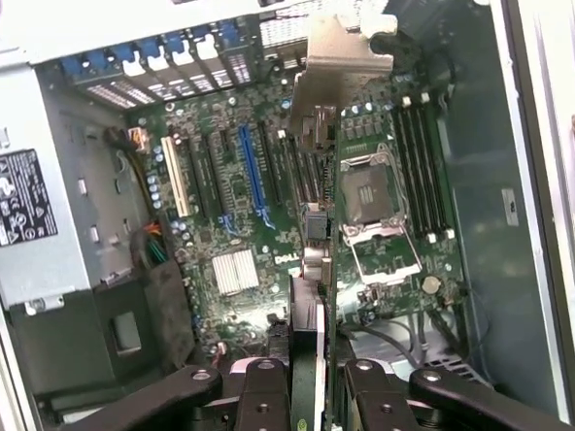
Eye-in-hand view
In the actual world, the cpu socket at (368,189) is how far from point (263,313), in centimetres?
Just about 18.0 cm.
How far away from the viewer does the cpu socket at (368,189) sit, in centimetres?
Depth: 41.7 cm.
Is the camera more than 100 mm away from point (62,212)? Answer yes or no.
Yes
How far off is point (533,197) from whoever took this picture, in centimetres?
About 27.1 cm from the camera.
